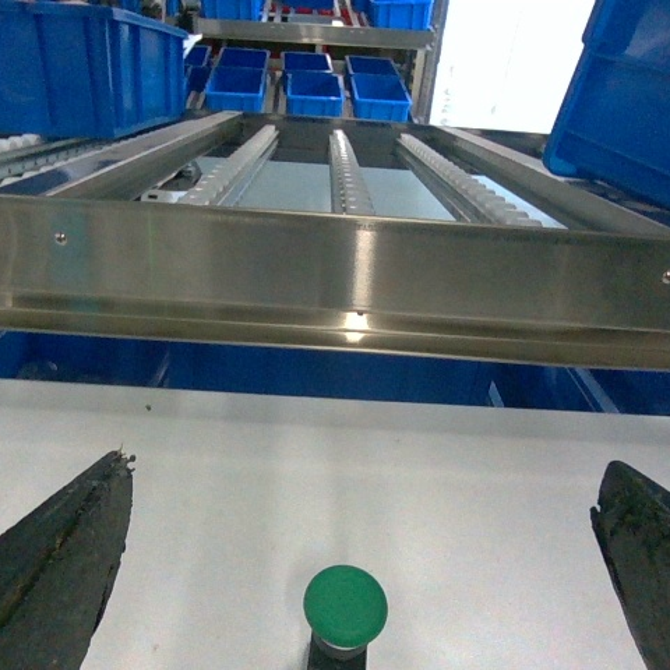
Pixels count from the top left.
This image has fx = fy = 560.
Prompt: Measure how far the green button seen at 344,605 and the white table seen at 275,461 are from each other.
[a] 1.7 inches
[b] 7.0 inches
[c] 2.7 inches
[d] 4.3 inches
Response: b

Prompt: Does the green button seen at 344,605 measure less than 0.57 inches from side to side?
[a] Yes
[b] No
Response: b

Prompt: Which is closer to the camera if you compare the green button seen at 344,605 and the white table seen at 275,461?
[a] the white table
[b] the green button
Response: b

